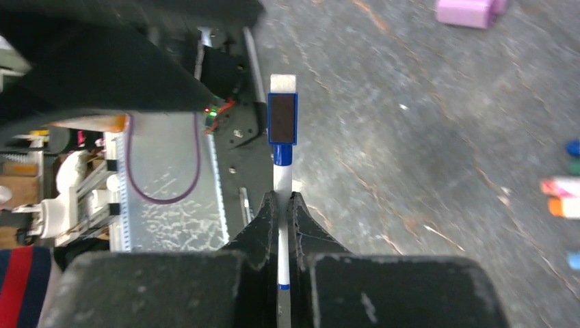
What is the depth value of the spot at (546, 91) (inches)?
8.1 in

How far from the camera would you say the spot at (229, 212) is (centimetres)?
42.4 cm

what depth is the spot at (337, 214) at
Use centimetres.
31.2 cm

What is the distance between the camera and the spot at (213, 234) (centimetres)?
44.8 cm

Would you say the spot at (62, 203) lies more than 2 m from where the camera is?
no

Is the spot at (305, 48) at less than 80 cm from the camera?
yes

